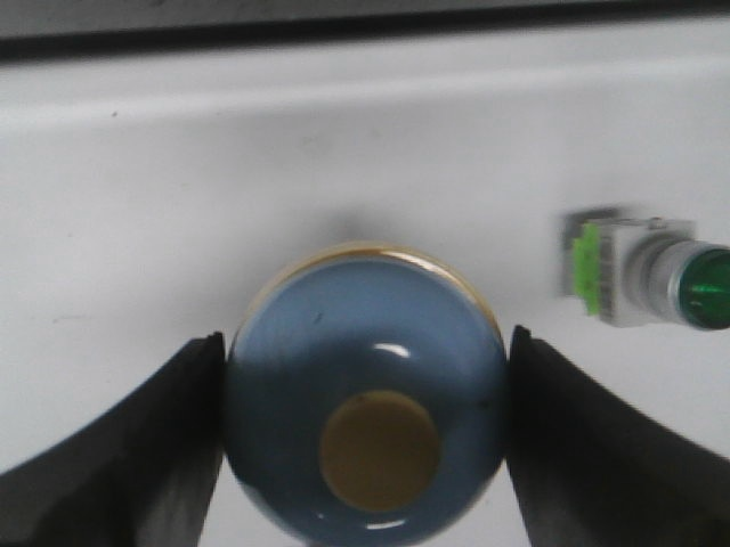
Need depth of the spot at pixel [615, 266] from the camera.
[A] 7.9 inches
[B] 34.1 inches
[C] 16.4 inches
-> [A] 7.9 inches
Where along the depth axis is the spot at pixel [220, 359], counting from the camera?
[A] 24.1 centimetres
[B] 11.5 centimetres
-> [B] 11.5 centimetres
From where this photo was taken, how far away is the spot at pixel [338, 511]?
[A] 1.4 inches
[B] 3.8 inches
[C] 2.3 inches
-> [B] 3.8 inches
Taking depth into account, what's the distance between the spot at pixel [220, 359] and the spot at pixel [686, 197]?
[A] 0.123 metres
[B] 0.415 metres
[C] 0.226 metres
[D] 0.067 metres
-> [C] 0.226 metres
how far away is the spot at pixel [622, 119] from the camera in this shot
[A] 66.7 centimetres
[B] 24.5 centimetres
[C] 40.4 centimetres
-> [B] 24.5 centimetres
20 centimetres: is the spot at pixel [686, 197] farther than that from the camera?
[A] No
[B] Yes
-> [B] Yes
